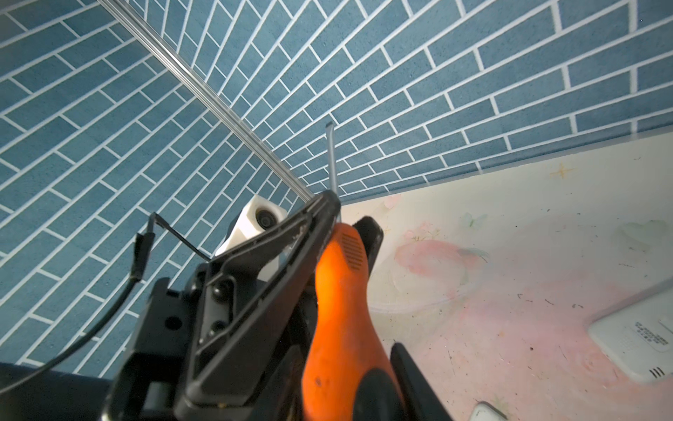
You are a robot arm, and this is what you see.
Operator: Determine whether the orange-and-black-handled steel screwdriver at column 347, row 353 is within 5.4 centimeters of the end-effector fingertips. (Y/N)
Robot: Y
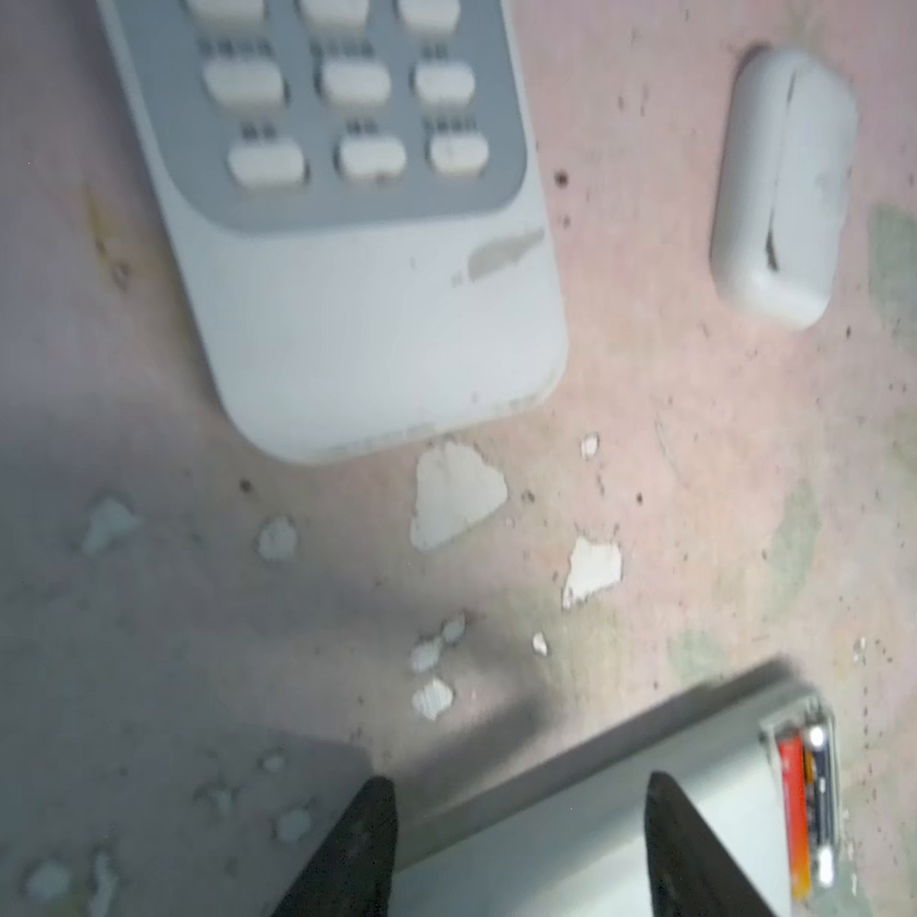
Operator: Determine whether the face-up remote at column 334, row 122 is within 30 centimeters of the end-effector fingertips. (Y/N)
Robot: Y
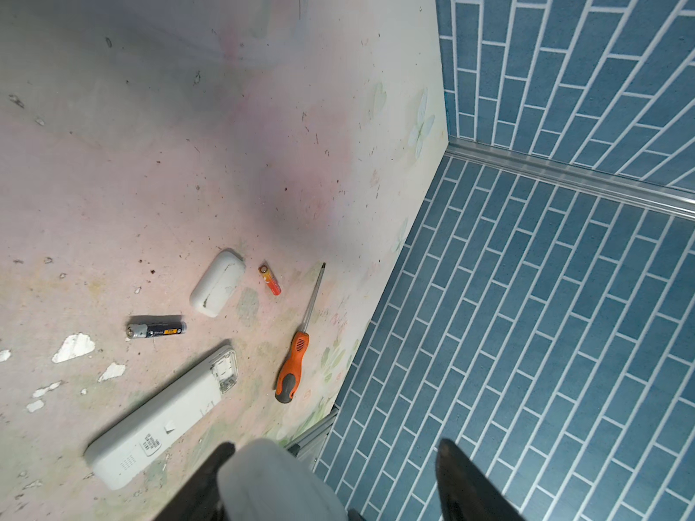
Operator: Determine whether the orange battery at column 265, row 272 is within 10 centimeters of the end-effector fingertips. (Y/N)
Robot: N
